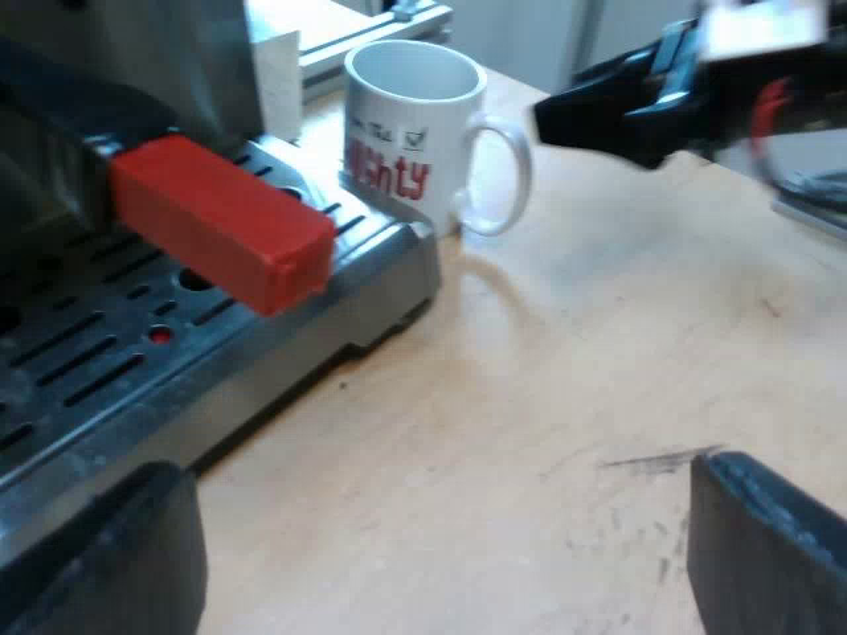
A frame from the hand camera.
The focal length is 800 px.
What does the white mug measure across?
10.4 cm

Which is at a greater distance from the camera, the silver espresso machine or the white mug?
The white mug is the more distant one.

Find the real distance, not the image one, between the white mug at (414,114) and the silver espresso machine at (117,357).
That's roughly 20.9 cm.

